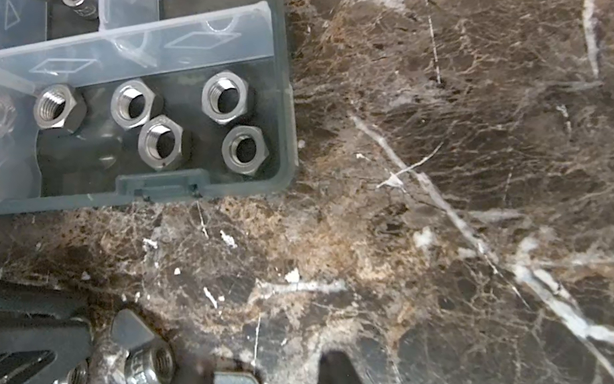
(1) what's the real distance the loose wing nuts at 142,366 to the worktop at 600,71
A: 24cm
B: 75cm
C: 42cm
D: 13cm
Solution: A: 24cm
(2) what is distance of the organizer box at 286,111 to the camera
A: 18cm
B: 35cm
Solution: A: 18cm
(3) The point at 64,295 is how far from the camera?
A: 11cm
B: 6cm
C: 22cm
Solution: C: 22cm
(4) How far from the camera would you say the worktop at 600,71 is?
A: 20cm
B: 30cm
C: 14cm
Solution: A: 20cm
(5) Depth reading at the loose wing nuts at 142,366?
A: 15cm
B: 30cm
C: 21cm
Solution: C: 21cm
